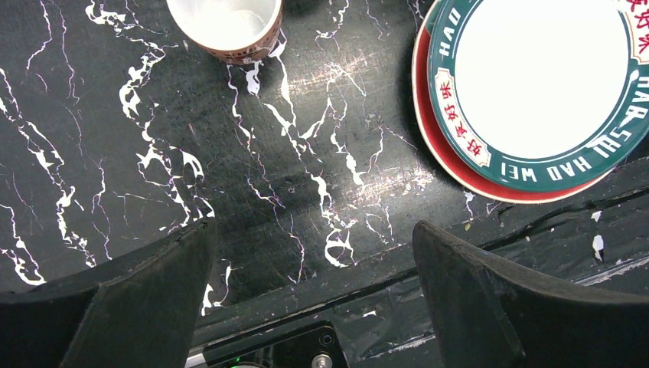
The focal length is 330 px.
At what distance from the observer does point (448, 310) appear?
110 mm

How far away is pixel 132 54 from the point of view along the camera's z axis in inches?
10.88

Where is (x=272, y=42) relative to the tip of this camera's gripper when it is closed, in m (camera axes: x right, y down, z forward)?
(-0.029, -0.118, 0.080)

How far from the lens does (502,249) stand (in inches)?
12.76

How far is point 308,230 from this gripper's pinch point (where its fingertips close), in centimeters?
15.9

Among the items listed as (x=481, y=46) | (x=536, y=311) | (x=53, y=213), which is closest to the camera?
(x=536, y=311)

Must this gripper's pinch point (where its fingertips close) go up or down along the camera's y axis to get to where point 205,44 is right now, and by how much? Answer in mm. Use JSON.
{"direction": "up", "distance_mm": 103}

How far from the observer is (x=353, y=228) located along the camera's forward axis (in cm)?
31.0

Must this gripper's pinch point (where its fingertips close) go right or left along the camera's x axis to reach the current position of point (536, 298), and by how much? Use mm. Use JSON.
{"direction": "right", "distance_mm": 46}

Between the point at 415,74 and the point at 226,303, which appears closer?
the point at 415,74

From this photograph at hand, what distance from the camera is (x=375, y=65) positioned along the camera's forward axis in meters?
0.291

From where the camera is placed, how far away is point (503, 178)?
27.0 cm

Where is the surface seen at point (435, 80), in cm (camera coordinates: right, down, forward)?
(9.0, -8.2, 25.3)

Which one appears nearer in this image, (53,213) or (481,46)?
(481,46)

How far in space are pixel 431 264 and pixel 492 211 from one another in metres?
0.228

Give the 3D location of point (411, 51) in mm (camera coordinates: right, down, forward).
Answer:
(82, -120, 292)

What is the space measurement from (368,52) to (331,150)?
0.092 meters

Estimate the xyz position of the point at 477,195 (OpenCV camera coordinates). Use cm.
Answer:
(15.1, 0.8, 31.3)

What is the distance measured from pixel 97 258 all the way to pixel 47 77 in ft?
0.528

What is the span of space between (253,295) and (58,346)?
263 millimetres

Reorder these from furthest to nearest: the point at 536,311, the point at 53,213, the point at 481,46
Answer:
the point at 53,213 > the point at 481,46 > the point at 536,311

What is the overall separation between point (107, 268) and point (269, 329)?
261 millimetres

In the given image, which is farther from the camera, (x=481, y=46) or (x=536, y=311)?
(x=481, y=46)

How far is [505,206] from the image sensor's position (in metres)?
0.320

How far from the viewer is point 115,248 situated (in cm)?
29.7

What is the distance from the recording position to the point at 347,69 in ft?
0.952

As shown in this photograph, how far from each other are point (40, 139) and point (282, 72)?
21.6 cm
